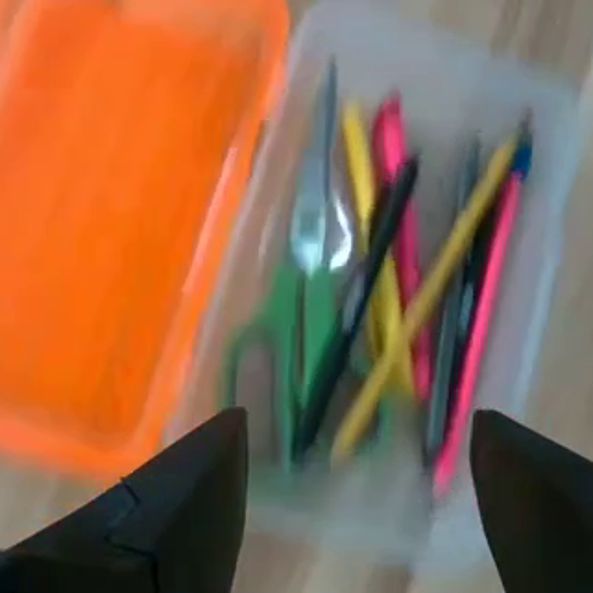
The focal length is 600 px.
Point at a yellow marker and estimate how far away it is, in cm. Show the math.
Pixel: (418, 311)
Edge pixels: (333, 462), (514, 142)
Apparent size = sqrt((514 - 333)^2 + (462 - 142)^2) = 368 px
Physical size ≈ 17.7 cm
Depth = focal length * physical size / apparent size = 600 * 17.7 / 368 = 28.9 cm
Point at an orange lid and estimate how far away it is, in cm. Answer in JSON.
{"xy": [54, 178], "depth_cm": 26.4}
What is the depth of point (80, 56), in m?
0.27
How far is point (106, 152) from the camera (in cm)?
26.9
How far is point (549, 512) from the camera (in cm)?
7.8
